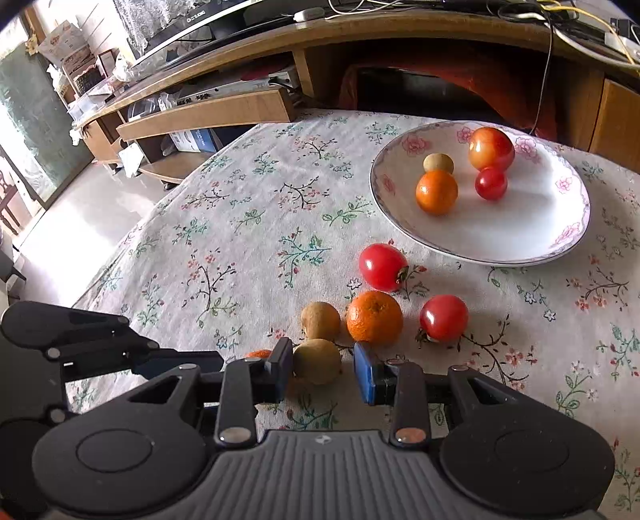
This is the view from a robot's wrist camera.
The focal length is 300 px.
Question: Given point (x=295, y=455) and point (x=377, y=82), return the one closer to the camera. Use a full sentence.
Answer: Looking at point (x=295, y=455) and point (x=377, y=82), the camera sits closer to point (x=295, y=455).

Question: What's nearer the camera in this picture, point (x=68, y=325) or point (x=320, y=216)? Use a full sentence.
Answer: Between point (x=320, y=216) and point (x=68, y=325), the nearer to the camera turns out to be point (x=68, y=325).

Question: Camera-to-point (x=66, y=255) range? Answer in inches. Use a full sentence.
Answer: The distance between the camera and point (x=66, y=255) comes out to 47.6 in.

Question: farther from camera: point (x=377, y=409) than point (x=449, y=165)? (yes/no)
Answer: No.

